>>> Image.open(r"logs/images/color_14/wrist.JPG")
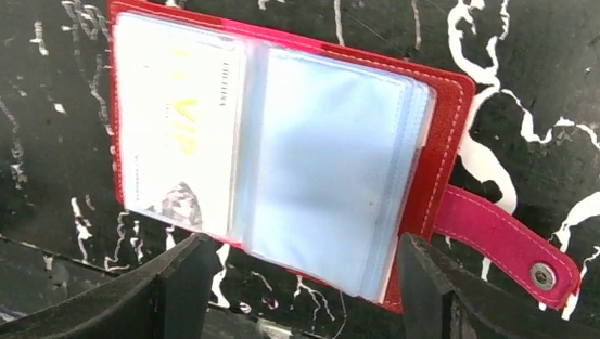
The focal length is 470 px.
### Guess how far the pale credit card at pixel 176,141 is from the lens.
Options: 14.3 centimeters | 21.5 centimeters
21.5 centimeters

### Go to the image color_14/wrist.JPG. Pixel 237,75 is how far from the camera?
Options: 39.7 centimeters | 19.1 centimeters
19.1 centimeters

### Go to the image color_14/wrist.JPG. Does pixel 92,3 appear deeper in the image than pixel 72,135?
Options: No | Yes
No

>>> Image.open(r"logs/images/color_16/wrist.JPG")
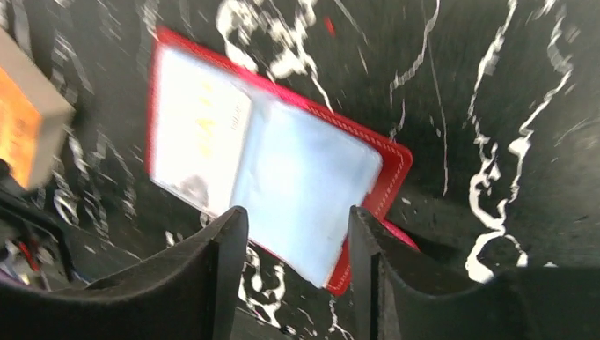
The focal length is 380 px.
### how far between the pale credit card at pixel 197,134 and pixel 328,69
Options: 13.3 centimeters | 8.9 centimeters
8.9 centimeters

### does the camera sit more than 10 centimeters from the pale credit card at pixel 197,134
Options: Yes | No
Yes

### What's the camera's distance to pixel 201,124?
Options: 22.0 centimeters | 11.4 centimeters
22.0 centimeters

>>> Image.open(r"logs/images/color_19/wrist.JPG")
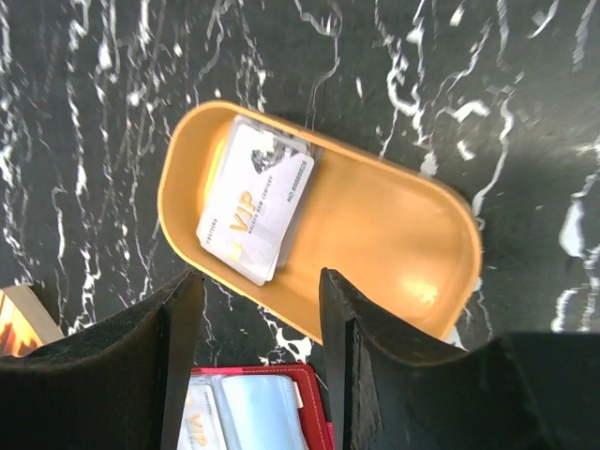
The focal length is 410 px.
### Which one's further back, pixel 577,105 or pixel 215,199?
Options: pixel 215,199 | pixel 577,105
pixel 215,199

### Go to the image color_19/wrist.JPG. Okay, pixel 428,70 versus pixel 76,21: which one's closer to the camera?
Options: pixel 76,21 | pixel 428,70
pixel 428,70

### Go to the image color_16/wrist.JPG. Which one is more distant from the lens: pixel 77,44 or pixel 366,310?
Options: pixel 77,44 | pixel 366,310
pixel 77,44

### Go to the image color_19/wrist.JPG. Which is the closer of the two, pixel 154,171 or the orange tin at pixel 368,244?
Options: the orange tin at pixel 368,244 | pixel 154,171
the orange tin at pixel 368,244

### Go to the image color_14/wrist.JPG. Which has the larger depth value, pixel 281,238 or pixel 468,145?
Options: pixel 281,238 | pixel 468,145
pixel 281,238

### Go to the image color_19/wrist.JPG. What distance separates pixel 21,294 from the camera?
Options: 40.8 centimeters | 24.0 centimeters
40.8 centimeters

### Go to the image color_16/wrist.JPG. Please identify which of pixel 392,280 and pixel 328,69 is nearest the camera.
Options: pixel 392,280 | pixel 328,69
pixel 392,280

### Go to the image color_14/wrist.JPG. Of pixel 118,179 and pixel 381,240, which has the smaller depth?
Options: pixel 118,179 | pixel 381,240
pixel 381,240

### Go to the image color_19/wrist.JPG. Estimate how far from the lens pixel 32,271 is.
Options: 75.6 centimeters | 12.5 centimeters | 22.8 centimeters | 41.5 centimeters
41.5 centimeters

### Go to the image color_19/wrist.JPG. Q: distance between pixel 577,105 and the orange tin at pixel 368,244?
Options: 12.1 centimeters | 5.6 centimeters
12.1 centimeters

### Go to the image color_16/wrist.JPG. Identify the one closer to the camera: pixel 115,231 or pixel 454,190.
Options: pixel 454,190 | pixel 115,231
pixel 454,190

